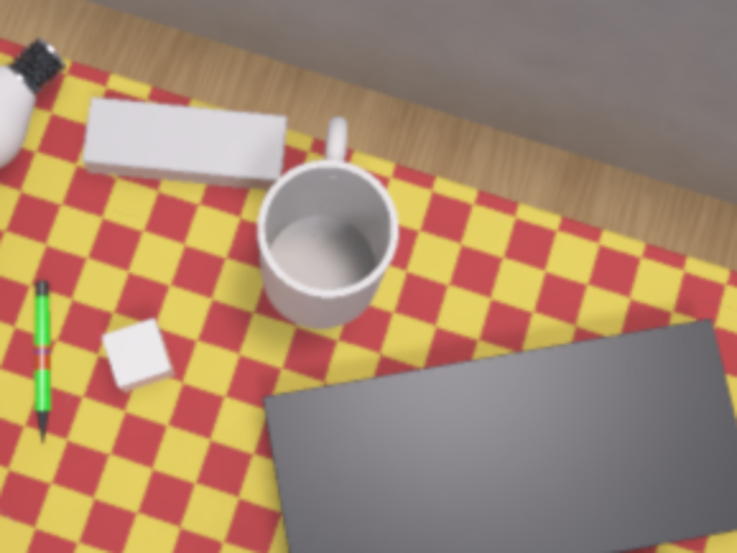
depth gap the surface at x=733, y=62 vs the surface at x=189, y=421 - 19.3 in
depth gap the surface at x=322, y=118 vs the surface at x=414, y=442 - 33.3 in
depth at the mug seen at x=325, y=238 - 26.6 in
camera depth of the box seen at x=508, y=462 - 24.9 in
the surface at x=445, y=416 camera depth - 25.0 in
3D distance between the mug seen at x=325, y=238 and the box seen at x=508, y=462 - 6.4 in
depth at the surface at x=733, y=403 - 25.5 in
